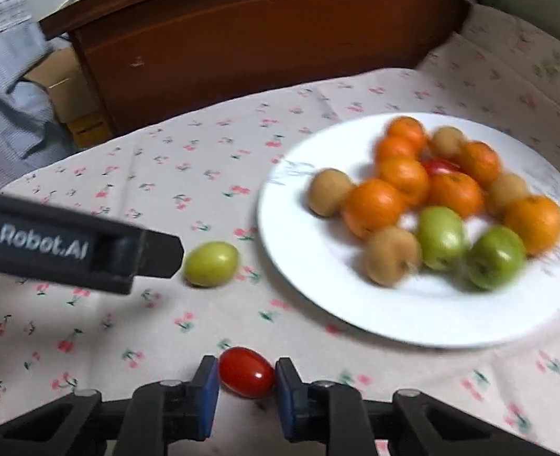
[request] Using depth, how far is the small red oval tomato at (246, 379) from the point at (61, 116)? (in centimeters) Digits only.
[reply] 60
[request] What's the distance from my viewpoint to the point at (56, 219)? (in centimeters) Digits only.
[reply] 8
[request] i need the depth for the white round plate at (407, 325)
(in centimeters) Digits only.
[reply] 16
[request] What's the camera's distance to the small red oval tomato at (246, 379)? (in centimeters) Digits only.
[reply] 14
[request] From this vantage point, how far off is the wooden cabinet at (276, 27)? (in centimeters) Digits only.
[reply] 38
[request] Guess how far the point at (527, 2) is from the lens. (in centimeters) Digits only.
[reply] 26
